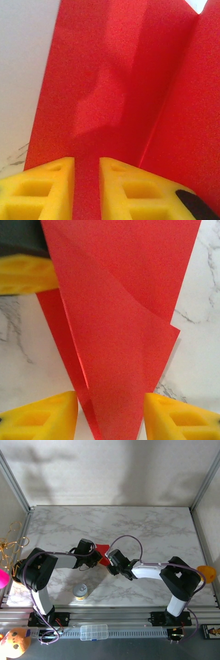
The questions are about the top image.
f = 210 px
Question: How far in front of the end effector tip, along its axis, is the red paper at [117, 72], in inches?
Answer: 0.5in

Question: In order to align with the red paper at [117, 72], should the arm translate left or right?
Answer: Right

